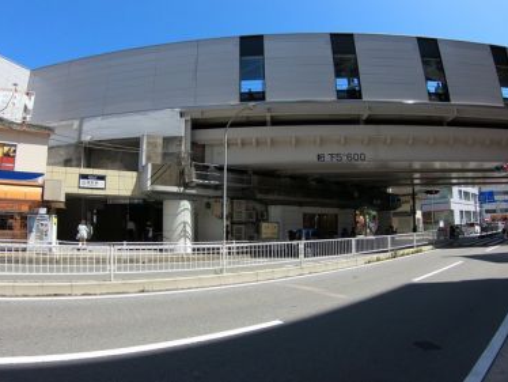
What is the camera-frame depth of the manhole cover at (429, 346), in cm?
629.7
